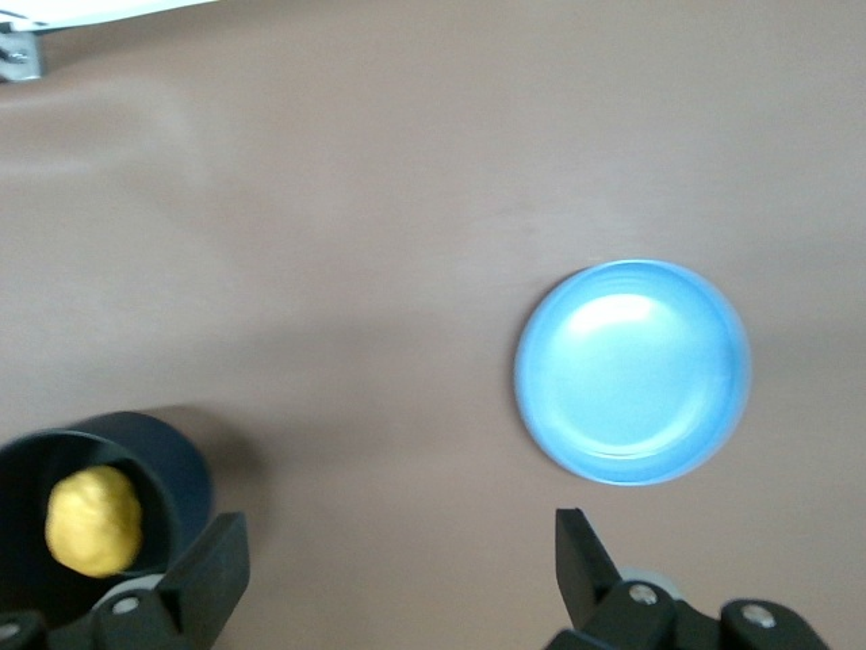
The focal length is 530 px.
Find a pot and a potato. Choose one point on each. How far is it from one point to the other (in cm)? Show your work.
Pot: pixel (163, 461), depth ≈ 41.7 cm
Potato: pixel (94, 520), depth ≈ 42.9 cm
Offset across the image ≈ 8.3 cm
Depth offset = 42.9 - 41.7 = 1.2 cm
Total distance = √(offset across the image² + depth offset²) = √(8.3² + 1.2²) = 8.4 cm
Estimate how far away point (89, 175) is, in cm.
46.2
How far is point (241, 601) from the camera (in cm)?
48.4
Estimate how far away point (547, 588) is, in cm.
48.3
